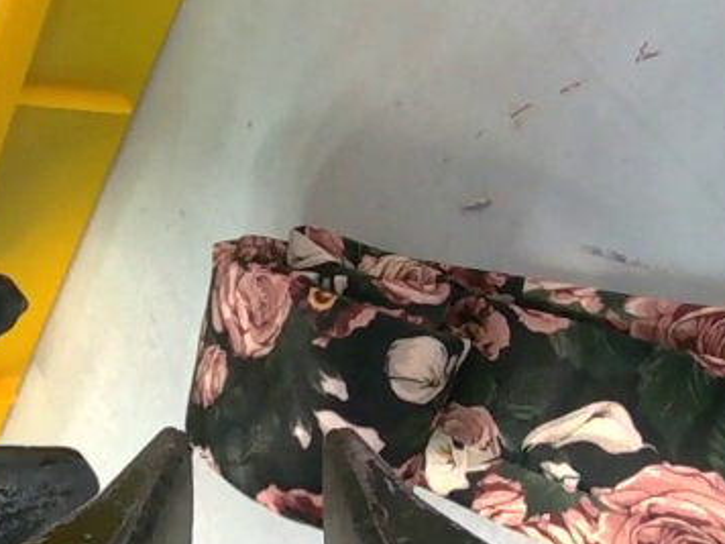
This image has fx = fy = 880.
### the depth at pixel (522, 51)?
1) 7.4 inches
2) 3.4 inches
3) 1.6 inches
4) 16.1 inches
1

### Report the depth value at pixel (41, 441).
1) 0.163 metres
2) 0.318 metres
2

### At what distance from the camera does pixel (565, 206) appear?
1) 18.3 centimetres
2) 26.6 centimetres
1

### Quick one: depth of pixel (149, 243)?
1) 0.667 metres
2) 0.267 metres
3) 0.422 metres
2

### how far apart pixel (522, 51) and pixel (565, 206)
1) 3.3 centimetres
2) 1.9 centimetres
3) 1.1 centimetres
1

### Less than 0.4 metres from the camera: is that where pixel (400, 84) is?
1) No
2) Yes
2

